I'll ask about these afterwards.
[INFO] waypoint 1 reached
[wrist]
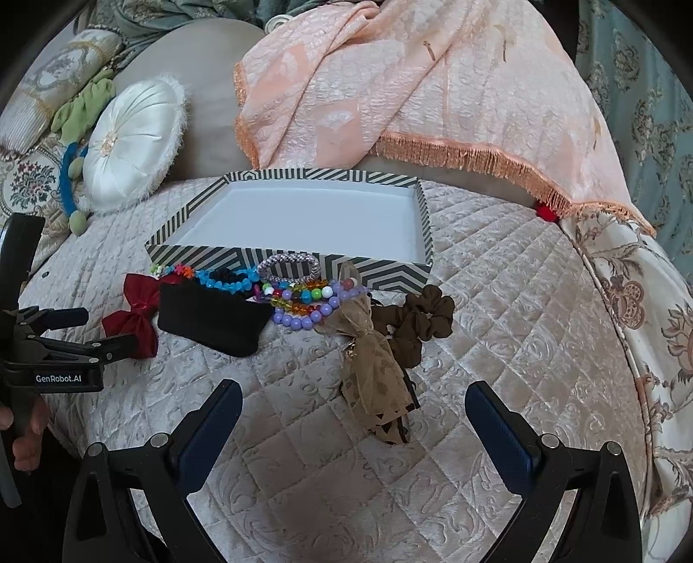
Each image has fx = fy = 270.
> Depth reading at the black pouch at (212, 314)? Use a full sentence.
Relative to the camera, the black pouch at (212, 314) sits at a depth of 7.2 inches.
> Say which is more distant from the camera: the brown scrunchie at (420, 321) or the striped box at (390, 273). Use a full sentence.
Looking at the brown scrunchie at (420, 321) and the striped box at (390, 273), the one further back is the striped box.
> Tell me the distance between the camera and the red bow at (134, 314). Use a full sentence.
The red bow at (134, 314) lies at roughly 7.6 inches from the camera.
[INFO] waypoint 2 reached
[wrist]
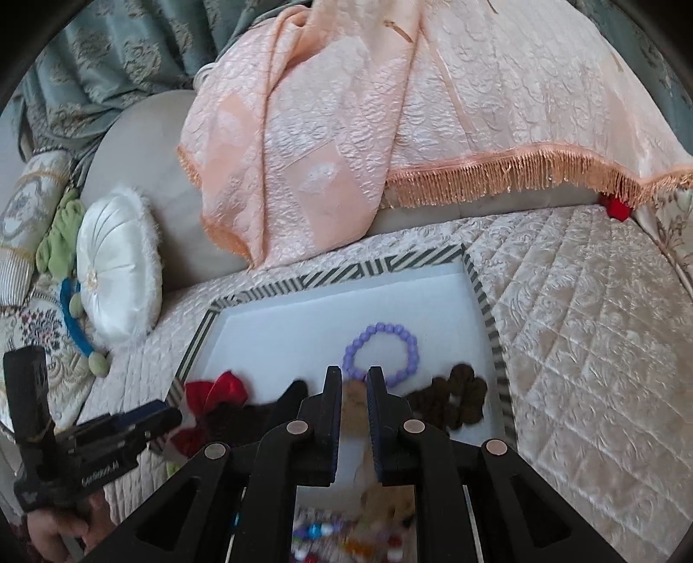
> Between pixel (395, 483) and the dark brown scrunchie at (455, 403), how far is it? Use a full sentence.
From the dark brown scrunchie at (455, 403) to pixel (395, 483) it is 4.3 inches.
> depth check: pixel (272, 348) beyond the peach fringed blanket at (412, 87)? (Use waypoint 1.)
No
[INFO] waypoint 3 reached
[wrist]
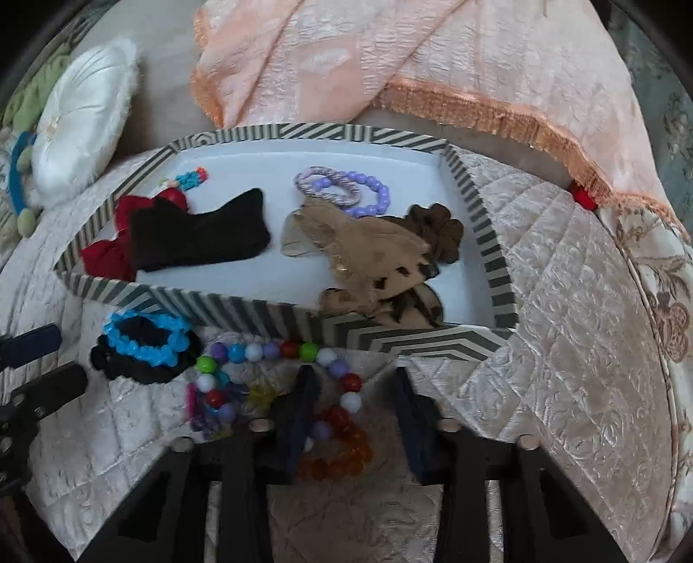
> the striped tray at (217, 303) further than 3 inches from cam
Yes
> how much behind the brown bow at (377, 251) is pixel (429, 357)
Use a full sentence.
How much farther pixel (429, 357) is than the brown bow at (377, 251) from the camera: 1.2 inches.
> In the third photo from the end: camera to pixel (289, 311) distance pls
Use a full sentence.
Seen from the camera, pixel (289, 311) lies at a depth of 8.7 inches.
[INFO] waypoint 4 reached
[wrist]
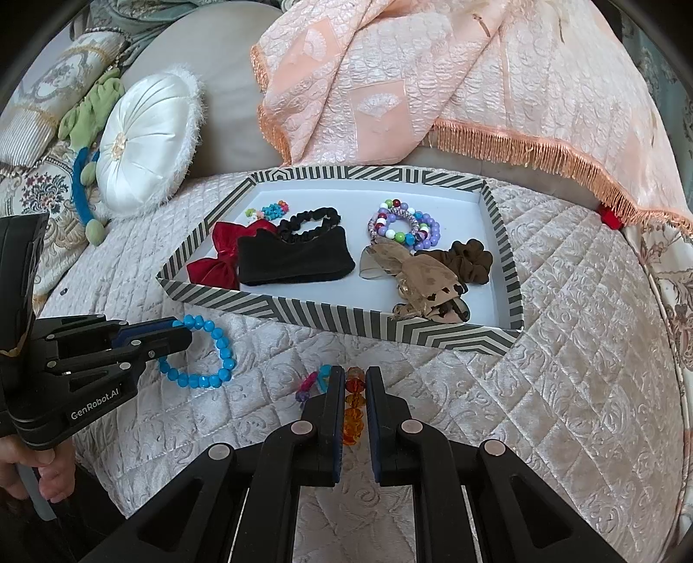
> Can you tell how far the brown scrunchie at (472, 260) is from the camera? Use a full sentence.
The depth at the brown scrunchie at (472, 260) is 8.3 inches.
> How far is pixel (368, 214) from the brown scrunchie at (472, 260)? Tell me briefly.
Straight-line distance, pixel (368, 214) to the brown scrunchie at (472, 260): 5.5 inches.
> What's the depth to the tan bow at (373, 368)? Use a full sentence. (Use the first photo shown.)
Seen from the camera, the tan bow at (373, 368) lies at a depth of 6.1 inches.
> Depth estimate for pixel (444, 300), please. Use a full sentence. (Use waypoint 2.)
Seen from the camera, pixel (444, 300) lies at a depth of 9.7 inches.
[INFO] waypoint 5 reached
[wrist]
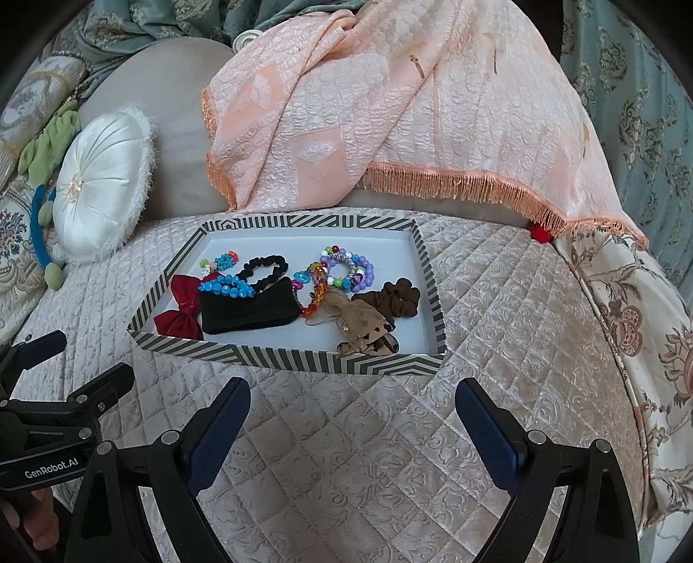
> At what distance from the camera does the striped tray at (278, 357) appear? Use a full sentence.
From the lens, the striped tray at (278, 357) is about 8.5 inches away.
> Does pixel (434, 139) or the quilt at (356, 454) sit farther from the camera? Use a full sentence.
Comparing how far pixel (434, 139) and the quilt at (356, 454) are from the camera, the farther is pixel (434, 139).
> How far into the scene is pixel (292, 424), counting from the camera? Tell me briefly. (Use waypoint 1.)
The depth of pixel (292, 424) is 6.2 inches.
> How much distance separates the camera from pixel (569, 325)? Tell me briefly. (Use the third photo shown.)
The depth at pixel (569, 325) is 5.8 inches.
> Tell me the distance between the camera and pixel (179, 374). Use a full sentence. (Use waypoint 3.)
Relative to the camera, pixel (179, 374) sits at a depth of 4.6 inches.
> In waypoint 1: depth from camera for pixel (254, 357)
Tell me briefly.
Looking through the camera, pixel (254, 357) is about 7.6 inches away.
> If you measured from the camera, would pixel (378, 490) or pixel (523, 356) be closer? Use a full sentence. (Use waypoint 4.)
Between pixel (523, 356) and pixel (378, 490), the nearer to the camera turns out to be pixel (378, 490).
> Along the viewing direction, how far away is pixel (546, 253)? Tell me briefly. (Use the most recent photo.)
In camera coordinates, pixel (546, 253) has a depth of 15.9 inches.
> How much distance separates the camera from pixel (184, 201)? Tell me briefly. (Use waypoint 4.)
Pixel (184, 201) is at a depth of 16.9 inches.
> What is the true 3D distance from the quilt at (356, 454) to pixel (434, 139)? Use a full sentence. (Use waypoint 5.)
The distance separating the quilt at (356, 454) and pixel (434, 139) is roughly 17.5 inches.
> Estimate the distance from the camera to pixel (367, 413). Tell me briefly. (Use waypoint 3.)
The camera is separated from pixel (367, 413) by 4.6 inches.
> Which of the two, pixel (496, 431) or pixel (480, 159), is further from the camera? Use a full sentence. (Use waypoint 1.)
Ranking pixel (496, 431) and pixel (480, 159) by depth, the farther comes out as pixel (480, 159).
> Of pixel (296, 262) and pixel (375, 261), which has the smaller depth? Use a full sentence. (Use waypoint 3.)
Out of pixel (296, 262) and pixel (375, 261), closest to the camera is pixel (375, 261).
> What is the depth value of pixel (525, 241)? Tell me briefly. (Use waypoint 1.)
The depth at pixel (525, 241) is 12.8 inches.
